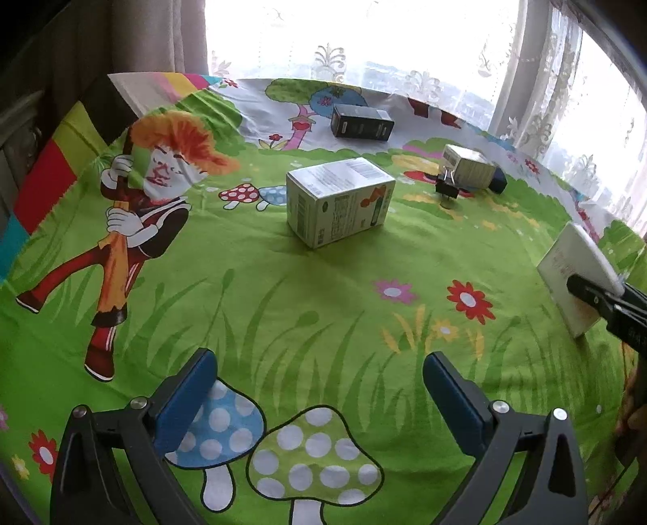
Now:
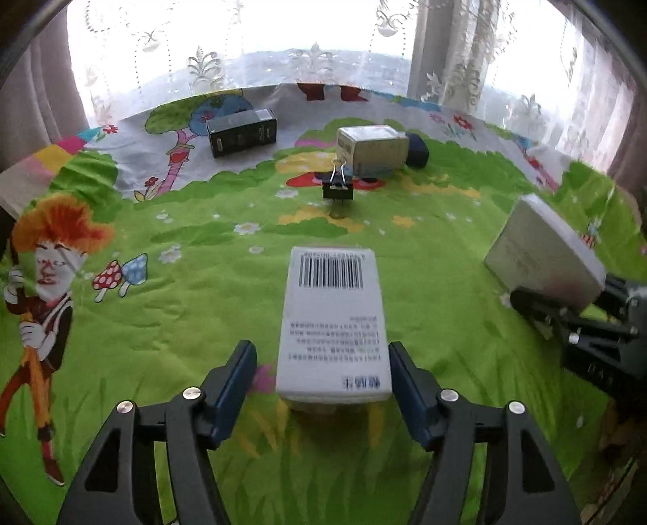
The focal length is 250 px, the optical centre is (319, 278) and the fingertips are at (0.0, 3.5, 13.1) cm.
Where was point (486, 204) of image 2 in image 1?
[542, 233]
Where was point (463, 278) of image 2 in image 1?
[526, 272]
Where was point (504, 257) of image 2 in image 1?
[551, 266]
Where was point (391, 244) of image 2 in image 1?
[481, 235]
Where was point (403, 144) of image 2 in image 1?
[491, 170]
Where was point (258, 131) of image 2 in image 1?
[377, 127]
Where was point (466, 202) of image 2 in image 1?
[529, 227]
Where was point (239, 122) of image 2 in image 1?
[364, 114]
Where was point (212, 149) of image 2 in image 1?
[334, 129]
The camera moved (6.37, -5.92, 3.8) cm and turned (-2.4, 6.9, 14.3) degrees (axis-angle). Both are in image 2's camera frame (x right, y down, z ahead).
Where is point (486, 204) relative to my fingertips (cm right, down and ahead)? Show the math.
In image 1: (542, 233)
Lens distortion: too large to triangulate
Estimated depth ≈ 22.4 cm
Right of the camera ≈ 18.6 cm
Down from the camera ≈ -8.2 cm
From the fingertips = (right, down, depth) − fingertips = (18.6, -8.2, 22.4) − (0.0, 3.5, 13.1) = (18.6, -11.7, 9.3) cm
Between the fingers? no
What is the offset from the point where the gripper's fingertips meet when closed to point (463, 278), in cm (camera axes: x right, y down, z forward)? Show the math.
In image 1: (526, 272)
Lens distortion: too large to triangulate
Estimated depth ≈ 16.0 cm
Right of the camera ≈ 10.5 cm
Down from the camera ≈ 0.0 cm
From the fingertips = (right, down, depth) − fingertips = (10.5, 0.0, 16.0) − (0.0, 3.5, 13.1) = (10.5, -3.5, 2.9) cm
Between the fingers? no
